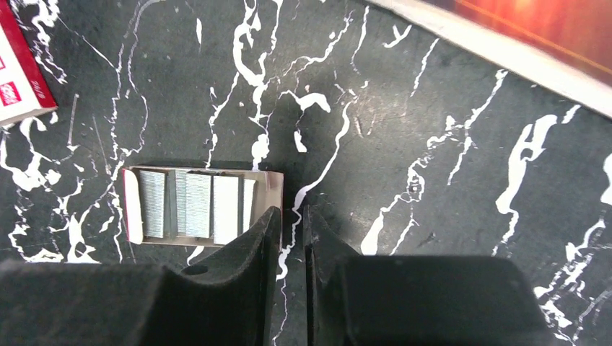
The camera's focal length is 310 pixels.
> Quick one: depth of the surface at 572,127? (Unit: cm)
Somewhere near 15.0 cm.
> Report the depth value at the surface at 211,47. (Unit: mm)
The depth is 145 mm.
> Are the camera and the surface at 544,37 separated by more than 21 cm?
no
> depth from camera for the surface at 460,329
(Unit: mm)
Roughly 30 mm.
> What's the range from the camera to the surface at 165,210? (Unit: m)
Close to 0.153 m.
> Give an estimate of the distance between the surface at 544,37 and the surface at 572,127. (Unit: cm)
Close to 5.4 cm.
